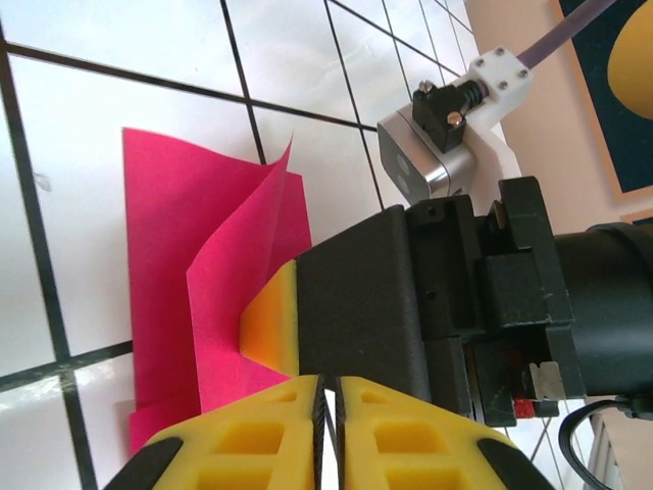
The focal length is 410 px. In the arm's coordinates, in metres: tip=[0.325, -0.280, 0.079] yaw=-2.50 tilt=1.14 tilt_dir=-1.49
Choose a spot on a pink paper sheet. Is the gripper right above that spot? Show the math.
Pink paper sheet: pixel (216, 222)
Going straight down, the gripper lands at: (173, 403)
Offset right in the image ≈ 0.007 m
Offset up in the image ≈ 0.071 m
Image right, in the arm's axes = (cos(yaw), sin(yaw)) = (cos(-2.50), sin(-2.50)) = (-0.801, -0.598)
Image up, in the arm's axes = (-sin(yaw), cos(yaw)) = (0.598, -0.801)
Move = offset right * image right + offset up * image up = 0.007 * (-0.801, -0.598) + 0.071 * (0.598, -0.801) = (0.037, -0.061) m
New position = tip + move = (0.325, -0.280) + (0.037, -0.061) = (0.362, -0.341) m
Length of the move = sqrt(0.037^2 + (-0.061)^2) = 0.071 m
Lined up (within 0.02 m)? 0.071 >= 0.02, so no
